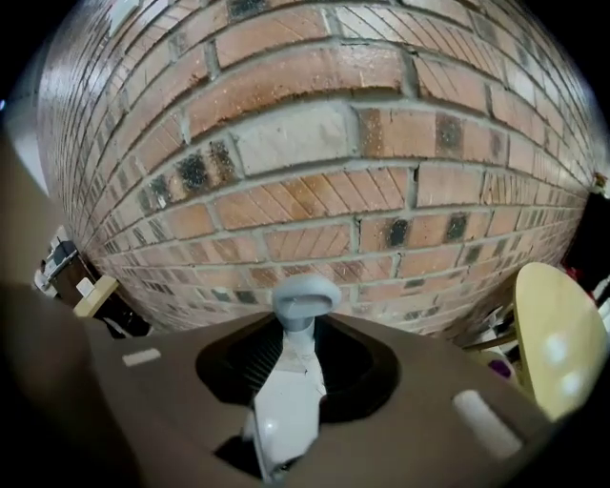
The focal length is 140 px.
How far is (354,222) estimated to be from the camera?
166 millimetres

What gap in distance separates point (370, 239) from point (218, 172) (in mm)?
203

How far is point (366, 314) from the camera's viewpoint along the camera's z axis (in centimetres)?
27.4

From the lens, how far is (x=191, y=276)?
10.65 inches

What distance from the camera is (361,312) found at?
271mm

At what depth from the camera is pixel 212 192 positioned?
158 millimetres

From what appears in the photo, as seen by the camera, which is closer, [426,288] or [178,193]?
[178,193]

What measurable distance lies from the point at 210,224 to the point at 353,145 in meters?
0.206

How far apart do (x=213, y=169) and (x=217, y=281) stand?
0.218m

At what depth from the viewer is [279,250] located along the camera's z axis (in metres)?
0.200

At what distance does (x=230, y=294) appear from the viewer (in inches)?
11.09

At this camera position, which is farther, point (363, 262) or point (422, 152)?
point (363, 262)

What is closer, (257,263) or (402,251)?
(402,251)

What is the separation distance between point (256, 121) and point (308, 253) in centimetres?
16.6

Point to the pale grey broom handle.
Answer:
(306, 297)

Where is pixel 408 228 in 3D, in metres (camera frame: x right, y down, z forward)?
(0.134, -0.018, 0.162)

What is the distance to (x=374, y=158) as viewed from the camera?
0.407ft

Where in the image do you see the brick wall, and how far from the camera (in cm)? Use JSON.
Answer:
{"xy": [314, 143], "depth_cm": 12.3}

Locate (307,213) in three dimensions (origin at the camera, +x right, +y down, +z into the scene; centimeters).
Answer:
(0.3, -3.3, 16.5)
